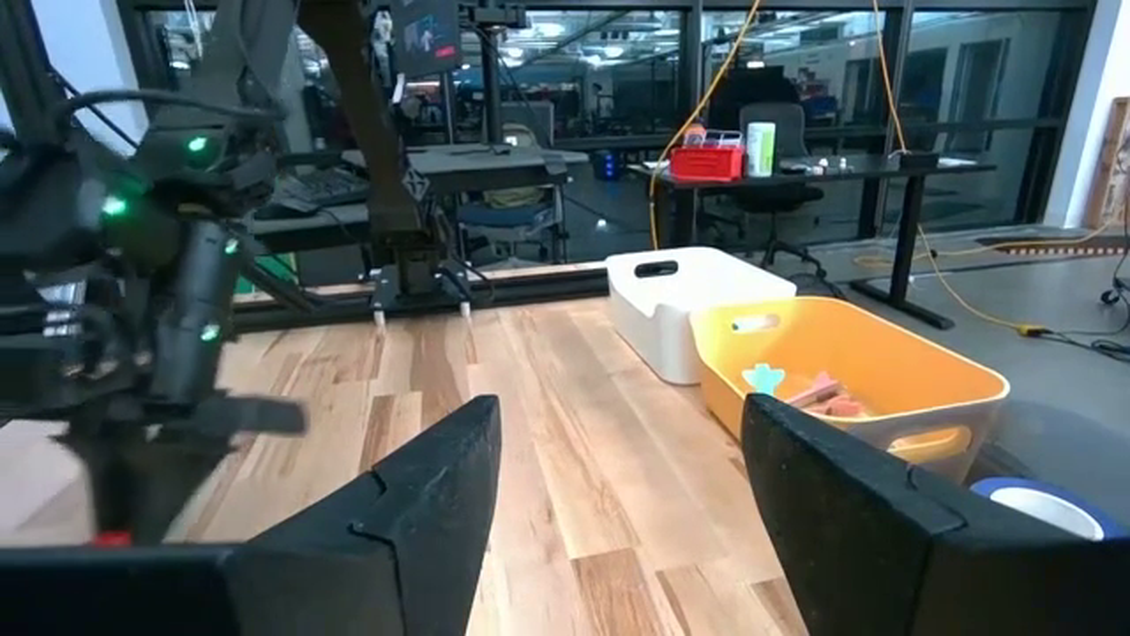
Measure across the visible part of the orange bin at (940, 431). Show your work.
True size ≈ 21.2 cm
Opposite edges: (698, 351), (997, 409)
Size in the image = sqrt((997 - 698)^2 + (409 - 351)^2) = 305 px
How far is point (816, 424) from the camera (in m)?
0.090
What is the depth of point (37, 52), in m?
0.565
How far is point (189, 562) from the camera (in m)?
0.035
